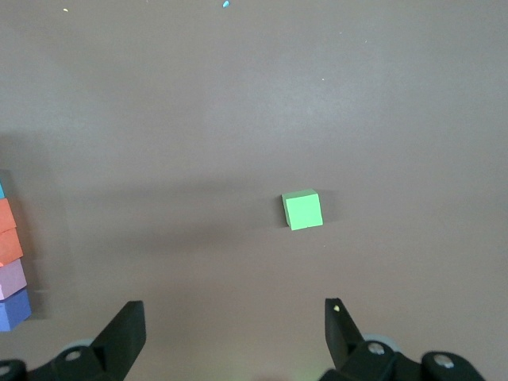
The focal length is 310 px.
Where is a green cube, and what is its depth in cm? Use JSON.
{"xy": [302, 209], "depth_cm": 55.6}
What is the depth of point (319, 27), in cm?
55.4
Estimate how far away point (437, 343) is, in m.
0.665
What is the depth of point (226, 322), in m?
0.658
